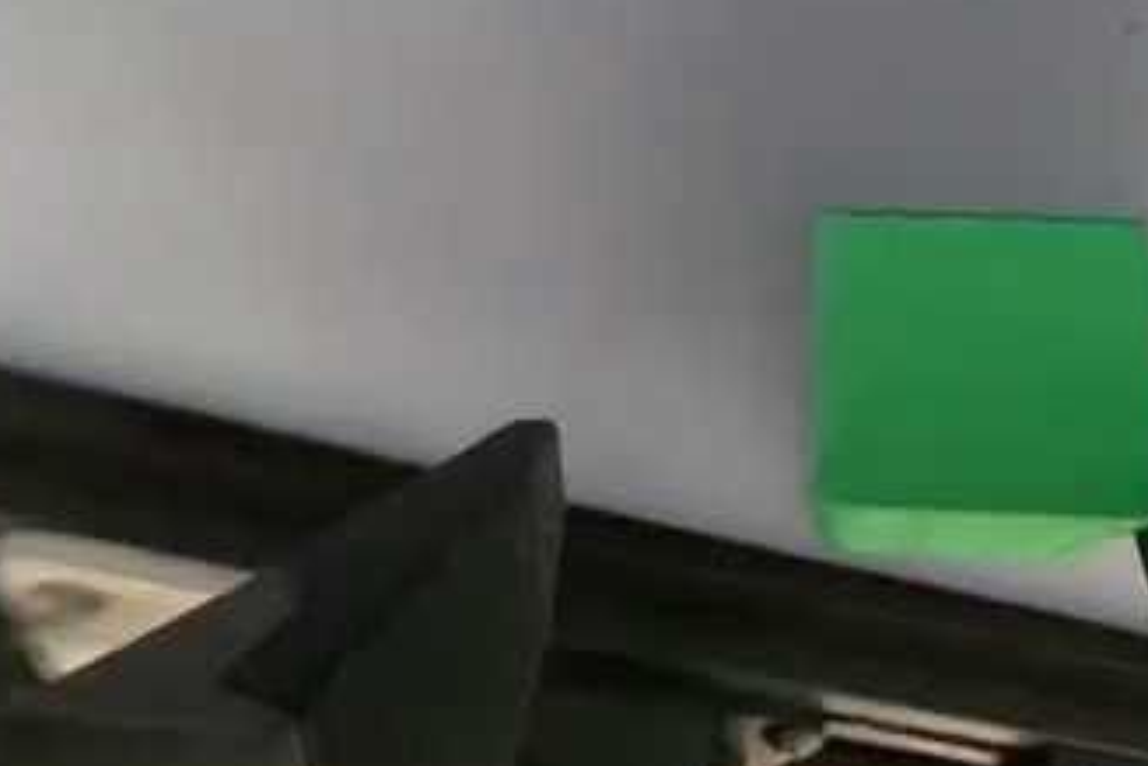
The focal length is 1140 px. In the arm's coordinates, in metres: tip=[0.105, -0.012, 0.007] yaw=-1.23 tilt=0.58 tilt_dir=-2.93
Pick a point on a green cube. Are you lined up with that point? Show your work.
Green cube: pixel (981, 376)
Spot straight below the gripper: (852, 480)
Offset right in the picture ≈ 0.011 m
Offset up in the picture ≈ 0.012 m
Picture right, in the arm's axes = (cos(yaw), sin(yaw)) = (cos(-1.23), sin(-1.23)) = (0.334, -0.942)
Picture up, in the arm's axes = (-sin(yaw), cos(yaw)) = (0.942, 0.334)
Move = offset right × picture right + offset up × picture up = 0.011 × (0.334, -0.942) + 0.012 × (0.942, 0.334) = (0.015, -0.006) m
Goal = tip + move = (0.105, -0.012) + (0.015, -0.006) = (0.120, -0.018) m
Distance to move = √(0.015² + (-0.006)²) = 0.016 m
Lined up (within 0.02 m)? 0.016 < 0.02, so yes
